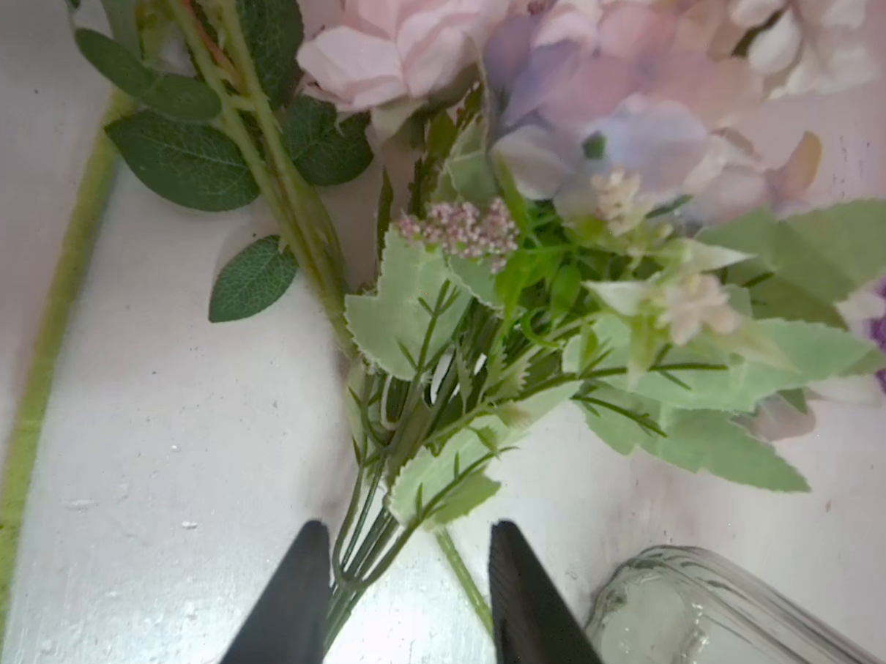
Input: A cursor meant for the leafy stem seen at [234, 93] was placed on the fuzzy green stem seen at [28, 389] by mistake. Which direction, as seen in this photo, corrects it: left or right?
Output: right
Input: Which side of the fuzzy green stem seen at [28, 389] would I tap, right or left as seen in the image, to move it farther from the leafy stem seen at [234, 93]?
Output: right
